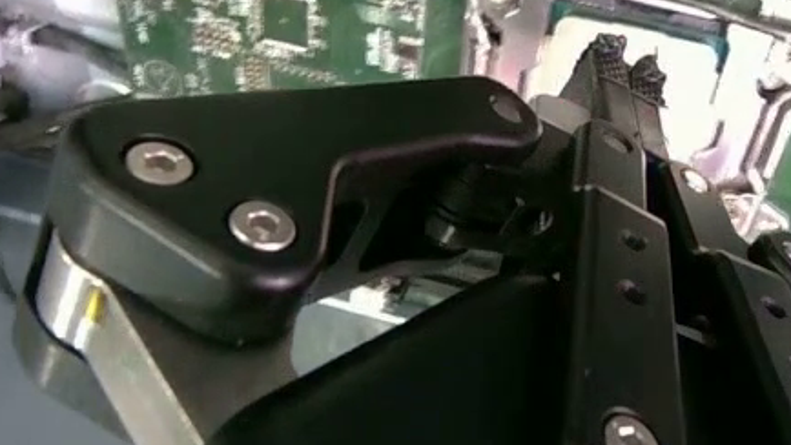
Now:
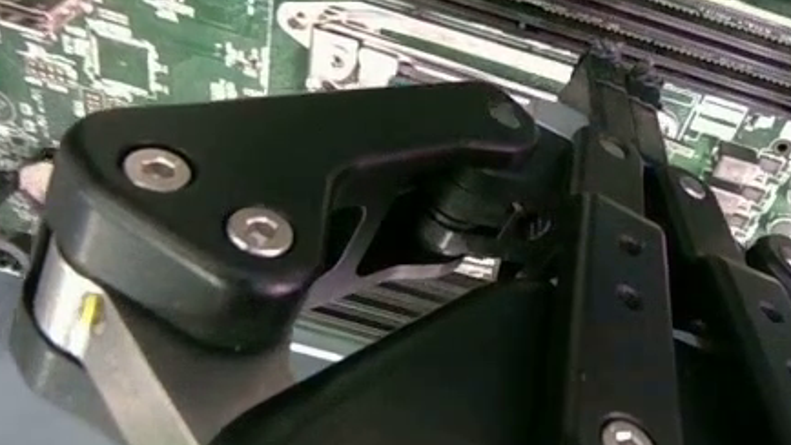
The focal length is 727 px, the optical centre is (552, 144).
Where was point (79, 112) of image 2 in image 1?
[239, 79]
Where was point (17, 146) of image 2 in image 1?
hidden
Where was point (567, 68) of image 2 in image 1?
out of view
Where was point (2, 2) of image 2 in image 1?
out of view
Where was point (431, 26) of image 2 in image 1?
out of view
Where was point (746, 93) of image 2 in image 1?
out of view
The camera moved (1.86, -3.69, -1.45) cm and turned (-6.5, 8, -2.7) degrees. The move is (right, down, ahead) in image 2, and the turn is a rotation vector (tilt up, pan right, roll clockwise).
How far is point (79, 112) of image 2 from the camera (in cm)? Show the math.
Match in image 1: (239, 79)
Lens distortion: small
Corrected for the turn = (239, 79) rotated by (6.5, -8, 2.7) degrees = (108, -32)
Disparity in y = -32 − 112 = -144 px
Pixels from centre = -32 − 144 = -176 px
Depth = (focal length × move down − pixels from centre × move ahead) ÷ disparity = (727 × (-3.69) − (-176) × (-1.45)) ÷ (-144) = (-2682.63 − 255.2) ÷ (-144) = -2937.83 ÷ (-144) = 20.4 cm
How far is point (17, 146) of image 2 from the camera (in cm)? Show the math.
Match in image 1: hidden, so can't triangulate
Estimated depth ≈ 21.2 cm
